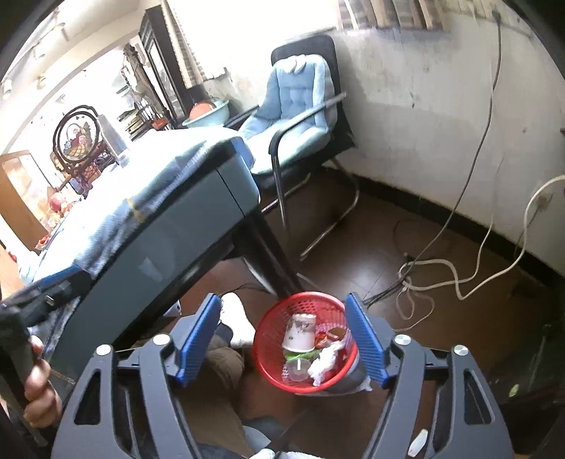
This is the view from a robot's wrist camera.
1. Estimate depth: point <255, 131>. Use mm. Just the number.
1025
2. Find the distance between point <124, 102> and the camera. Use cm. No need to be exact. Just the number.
328
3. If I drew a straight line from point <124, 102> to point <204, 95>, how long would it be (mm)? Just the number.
4054
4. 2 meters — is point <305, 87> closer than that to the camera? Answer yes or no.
Yes
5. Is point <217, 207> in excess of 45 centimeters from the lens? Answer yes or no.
No
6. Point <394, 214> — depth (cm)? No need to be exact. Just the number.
102
